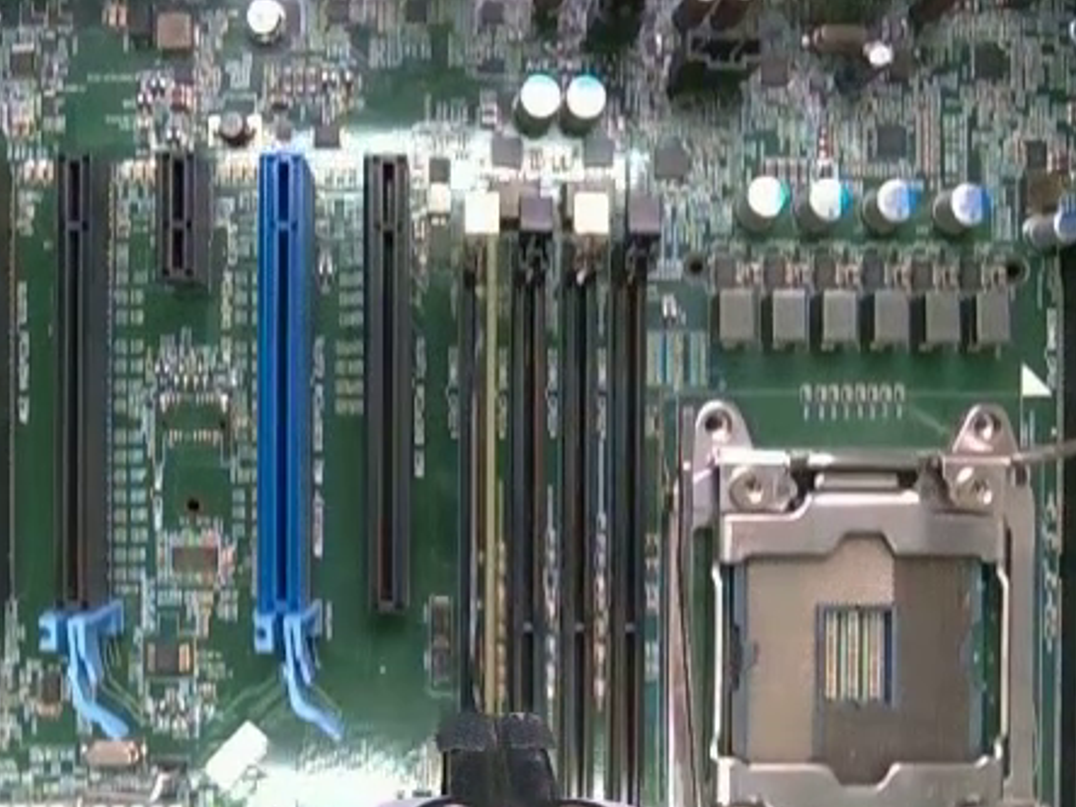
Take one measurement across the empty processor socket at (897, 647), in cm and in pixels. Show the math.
Physical span ≈ 6.7 cm
Opposite edges: (714, 653), (1036, 643)
Span in pixels = √((1036 − 714)² + (653 − 643)²) = 322 px
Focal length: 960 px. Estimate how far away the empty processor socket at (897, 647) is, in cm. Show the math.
Distance from the camera = focal length × physical span ÷ span in pixels = 960 × 6.7 ÷ 322 = 20.0 cm
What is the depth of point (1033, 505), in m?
0.195
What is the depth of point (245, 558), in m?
0.195
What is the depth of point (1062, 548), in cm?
19.6
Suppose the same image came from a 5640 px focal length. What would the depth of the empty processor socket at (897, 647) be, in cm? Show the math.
Distance from the camera = focal length × physical span ÷ span in pixels = 5640 × 6.7 ÷ 322 = 117.4 cm
